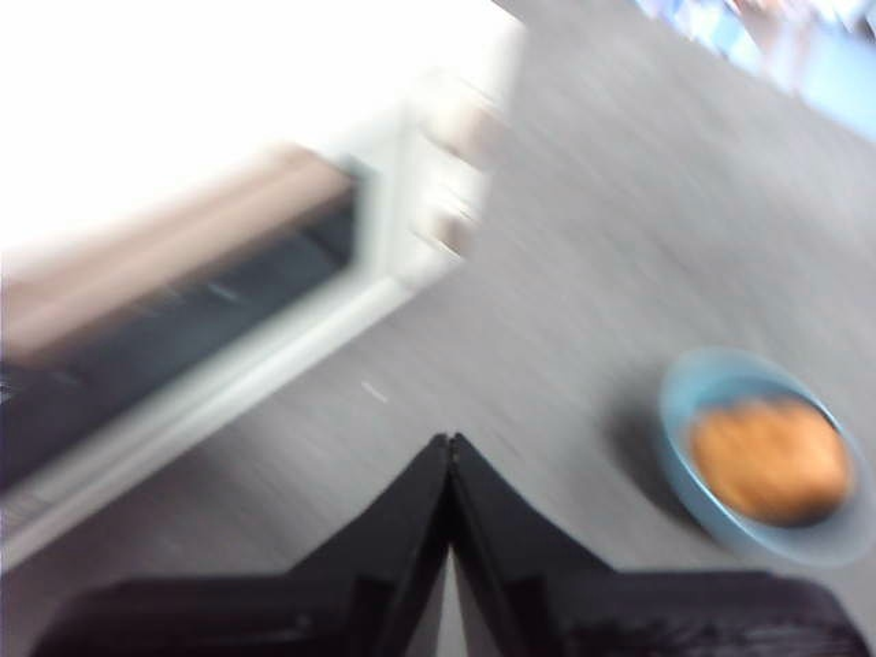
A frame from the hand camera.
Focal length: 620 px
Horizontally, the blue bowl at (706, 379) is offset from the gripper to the right.
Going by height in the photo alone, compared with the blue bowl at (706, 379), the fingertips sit lower.
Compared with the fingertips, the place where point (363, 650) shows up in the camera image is lower.
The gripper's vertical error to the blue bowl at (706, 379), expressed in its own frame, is 11 centimeters down.
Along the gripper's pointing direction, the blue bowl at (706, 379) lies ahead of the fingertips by 27 centimeters.
